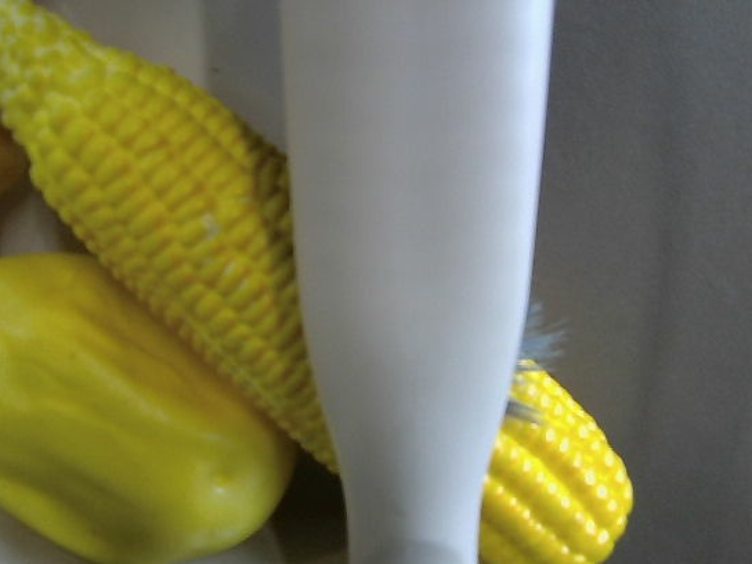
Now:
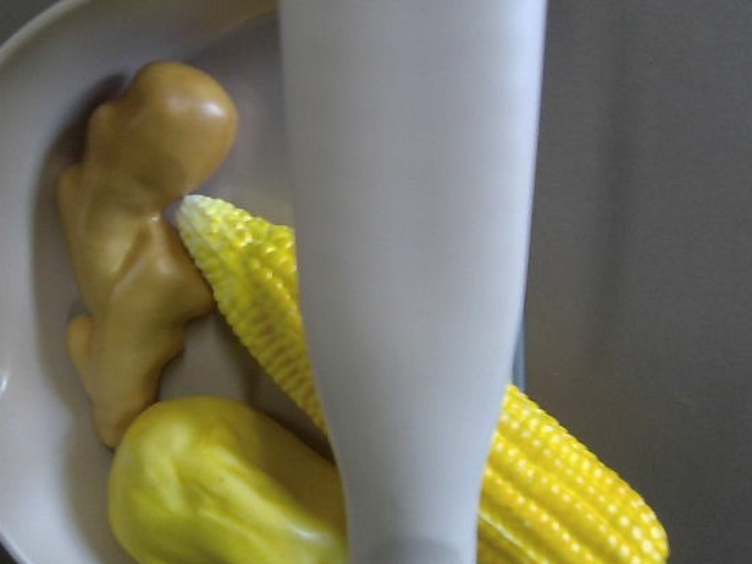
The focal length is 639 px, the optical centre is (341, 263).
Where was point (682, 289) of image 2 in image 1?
[727, 133]
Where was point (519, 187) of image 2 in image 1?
moved
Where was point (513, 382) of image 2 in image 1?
hidden
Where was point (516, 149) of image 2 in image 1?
moved
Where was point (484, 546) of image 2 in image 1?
hidden
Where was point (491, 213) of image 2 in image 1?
moved
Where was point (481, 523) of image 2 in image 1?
hidden
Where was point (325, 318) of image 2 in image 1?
moved
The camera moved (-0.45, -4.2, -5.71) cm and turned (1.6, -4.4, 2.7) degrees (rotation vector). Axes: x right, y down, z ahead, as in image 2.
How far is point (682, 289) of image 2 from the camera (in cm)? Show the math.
Same point in image 1: (727, 133)
Lens distortion: small
Without the rotation = (727, 133) rotated by (-1.6, 4.4, -2.7) degrees = (788, 125)
Shift in y = 125 - 289 = -164 px
Pixels from centre = 125 - 263 = -138 px
Depth = (focal length × move down - pixels from centre × move ahead) / shift = (639 × (-4.2) - (-138) × (-5.71)) / (-164) = (-2683.8 - 787.98) / (-164) = -3471.78 / (-164) = 21.2 cm
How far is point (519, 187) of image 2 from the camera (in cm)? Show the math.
Same point in image 1: it moved, so can't triangulate
Depth by eye ≈ 10.5 cm
